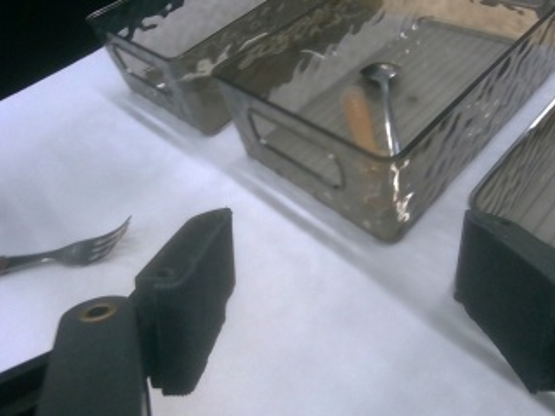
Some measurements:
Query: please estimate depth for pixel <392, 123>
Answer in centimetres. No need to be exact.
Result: 29 cm
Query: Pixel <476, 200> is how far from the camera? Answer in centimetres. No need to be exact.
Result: 15 cm
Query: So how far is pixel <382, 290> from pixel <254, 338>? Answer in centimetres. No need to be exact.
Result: 8 cm
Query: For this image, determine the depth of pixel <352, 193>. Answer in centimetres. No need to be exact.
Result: 22 cm
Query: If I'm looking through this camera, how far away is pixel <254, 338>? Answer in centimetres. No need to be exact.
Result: 22 cm
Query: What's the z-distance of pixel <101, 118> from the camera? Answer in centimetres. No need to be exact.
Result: 40 cm
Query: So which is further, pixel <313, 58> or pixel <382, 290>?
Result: pixel <313, 58>
